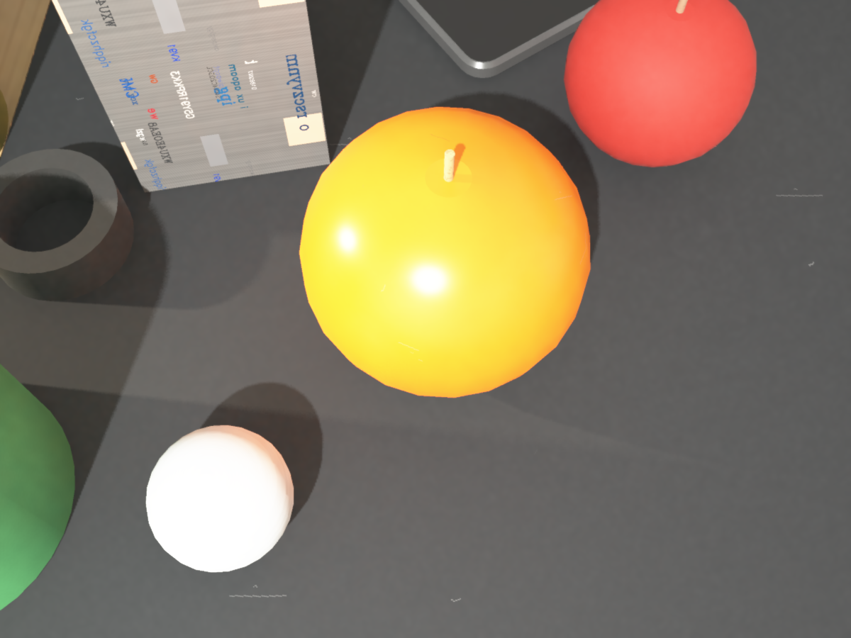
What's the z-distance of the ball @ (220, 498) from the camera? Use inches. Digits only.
9

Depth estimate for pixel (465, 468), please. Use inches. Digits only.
11

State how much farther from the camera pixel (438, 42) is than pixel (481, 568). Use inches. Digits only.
3

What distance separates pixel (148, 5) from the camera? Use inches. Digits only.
10

